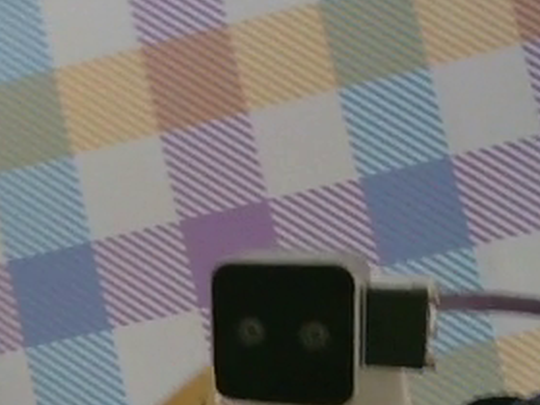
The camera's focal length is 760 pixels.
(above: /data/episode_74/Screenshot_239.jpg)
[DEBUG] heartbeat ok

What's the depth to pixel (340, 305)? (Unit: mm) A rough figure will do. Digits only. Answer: 204
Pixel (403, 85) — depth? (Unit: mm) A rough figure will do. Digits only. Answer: 771
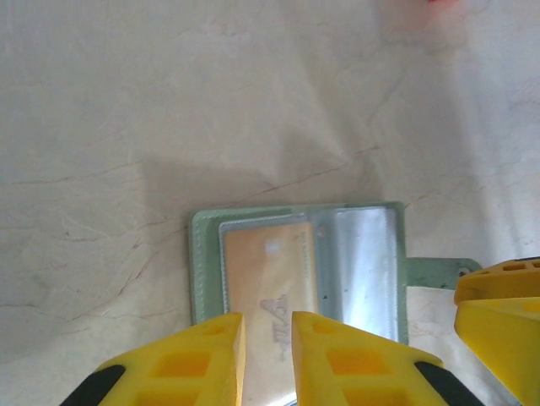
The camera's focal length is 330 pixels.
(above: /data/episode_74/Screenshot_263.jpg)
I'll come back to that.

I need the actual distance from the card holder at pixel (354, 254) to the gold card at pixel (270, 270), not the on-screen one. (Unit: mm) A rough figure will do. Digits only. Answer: 61
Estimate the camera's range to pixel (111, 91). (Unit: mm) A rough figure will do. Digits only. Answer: 131
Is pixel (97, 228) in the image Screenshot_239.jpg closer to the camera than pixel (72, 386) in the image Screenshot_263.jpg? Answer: nope
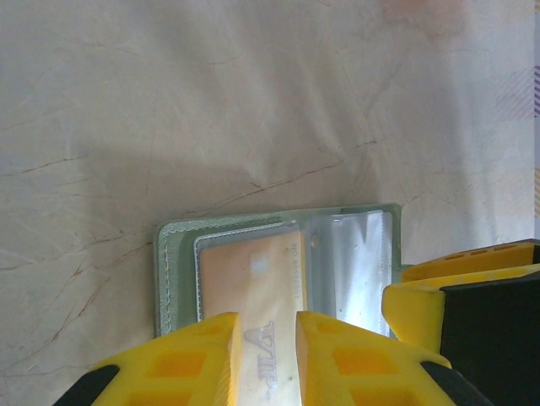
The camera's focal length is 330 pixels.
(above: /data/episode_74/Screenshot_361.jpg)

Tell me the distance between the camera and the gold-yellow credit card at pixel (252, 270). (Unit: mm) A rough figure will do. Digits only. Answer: 135
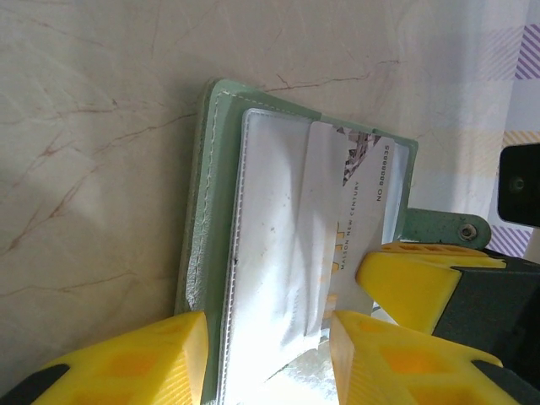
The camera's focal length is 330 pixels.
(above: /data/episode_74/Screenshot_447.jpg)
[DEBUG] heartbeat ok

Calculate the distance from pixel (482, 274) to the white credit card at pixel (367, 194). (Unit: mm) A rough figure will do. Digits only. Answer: 55
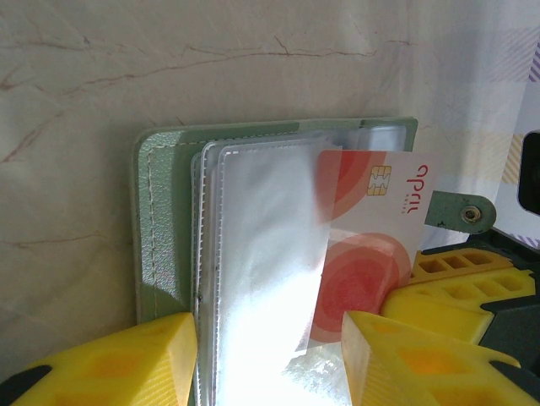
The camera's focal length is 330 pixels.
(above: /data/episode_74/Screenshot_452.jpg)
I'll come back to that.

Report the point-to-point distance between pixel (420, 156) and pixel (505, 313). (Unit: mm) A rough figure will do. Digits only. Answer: 68
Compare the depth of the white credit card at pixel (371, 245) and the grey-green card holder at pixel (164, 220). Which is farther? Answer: white credit card
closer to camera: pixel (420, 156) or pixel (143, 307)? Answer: pixel (143, 307)
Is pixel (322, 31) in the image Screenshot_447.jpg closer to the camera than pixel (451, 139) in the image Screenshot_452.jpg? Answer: yep
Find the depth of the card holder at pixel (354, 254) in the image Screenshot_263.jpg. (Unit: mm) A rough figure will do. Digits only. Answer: 197
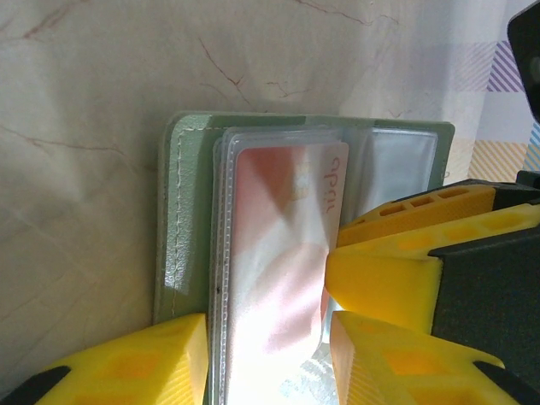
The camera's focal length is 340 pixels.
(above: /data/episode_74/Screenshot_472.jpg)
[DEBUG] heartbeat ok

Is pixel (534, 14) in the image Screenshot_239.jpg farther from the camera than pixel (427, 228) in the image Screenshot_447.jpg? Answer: yep
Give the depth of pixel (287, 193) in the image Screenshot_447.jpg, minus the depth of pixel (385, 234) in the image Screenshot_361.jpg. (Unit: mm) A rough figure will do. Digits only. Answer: -90
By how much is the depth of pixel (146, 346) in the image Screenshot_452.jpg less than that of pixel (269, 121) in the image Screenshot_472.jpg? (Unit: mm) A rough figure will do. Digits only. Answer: 23
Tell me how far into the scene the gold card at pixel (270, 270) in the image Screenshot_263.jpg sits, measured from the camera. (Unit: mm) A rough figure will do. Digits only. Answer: 164
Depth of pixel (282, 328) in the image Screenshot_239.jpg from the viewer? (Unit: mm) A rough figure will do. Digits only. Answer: 208
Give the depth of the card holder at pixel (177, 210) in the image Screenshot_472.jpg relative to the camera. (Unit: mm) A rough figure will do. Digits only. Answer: 77
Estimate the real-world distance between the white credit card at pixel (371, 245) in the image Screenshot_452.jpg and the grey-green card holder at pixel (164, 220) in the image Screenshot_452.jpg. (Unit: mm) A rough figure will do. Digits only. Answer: 85
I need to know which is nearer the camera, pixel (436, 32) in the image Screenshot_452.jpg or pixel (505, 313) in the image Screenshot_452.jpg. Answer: pixel (505, 313) in the image Screenshot_452.jpg
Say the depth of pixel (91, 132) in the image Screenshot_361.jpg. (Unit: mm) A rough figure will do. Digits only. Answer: 99
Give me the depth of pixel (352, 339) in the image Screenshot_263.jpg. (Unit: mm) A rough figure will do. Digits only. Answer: 72
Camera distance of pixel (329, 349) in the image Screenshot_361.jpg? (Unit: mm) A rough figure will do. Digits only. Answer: 68
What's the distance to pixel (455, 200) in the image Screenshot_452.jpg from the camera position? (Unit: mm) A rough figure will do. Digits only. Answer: 181
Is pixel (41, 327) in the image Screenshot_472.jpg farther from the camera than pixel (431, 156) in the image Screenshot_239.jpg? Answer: nope
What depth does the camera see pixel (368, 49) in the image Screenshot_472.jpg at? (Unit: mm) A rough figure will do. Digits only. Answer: 155
